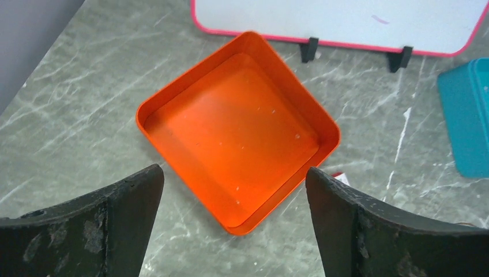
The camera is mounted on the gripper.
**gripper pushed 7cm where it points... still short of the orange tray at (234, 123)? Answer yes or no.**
yes

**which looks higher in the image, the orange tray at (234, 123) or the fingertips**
the orange tray at (234, 123)

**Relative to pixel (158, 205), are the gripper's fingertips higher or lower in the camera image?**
higher

